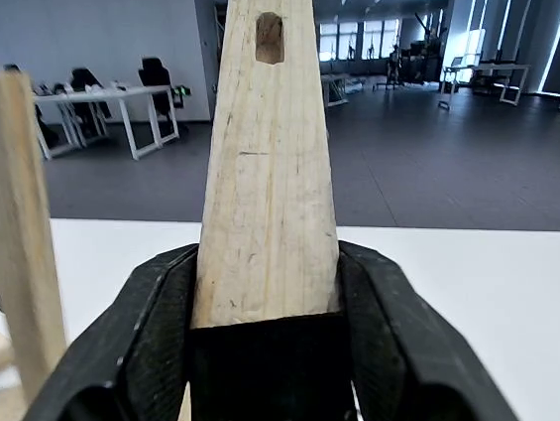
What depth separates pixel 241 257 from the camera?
0.080 meters

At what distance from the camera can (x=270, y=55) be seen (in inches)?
4.62

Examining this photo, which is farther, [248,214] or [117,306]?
[248,214]

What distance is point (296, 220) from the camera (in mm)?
86

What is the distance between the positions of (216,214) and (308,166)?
0.032 m

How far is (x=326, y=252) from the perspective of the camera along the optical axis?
83mm

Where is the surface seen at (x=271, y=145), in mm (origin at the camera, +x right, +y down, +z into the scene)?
(-3, -20, 97)

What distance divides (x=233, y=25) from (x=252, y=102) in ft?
0.115

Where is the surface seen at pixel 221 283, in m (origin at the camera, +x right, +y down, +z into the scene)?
(-0.015, 0.019, 0.078)

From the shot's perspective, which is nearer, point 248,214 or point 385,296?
point 385,296

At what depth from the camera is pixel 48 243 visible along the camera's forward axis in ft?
0.424

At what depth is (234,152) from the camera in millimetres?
96

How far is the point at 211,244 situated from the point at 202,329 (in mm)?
22

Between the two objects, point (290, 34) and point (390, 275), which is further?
point (290, 34)

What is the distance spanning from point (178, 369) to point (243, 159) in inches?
2.40

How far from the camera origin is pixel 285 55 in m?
0.112

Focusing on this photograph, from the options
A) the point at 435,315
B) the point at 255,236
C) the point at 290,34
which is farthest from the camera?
the point at 290,34

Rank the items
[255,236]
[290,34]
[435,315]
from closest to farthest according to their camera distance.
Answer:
[435,315], [255,236], [290,34]

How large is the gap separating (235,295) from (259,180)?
0.115ft

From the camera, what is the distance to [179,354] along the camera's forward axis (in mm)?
69

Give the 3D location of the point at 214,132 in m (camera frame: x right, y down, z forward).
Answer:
(-0.022, -0.025, 0.100)

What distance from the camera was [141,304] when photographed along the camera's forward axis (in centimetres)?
6.0
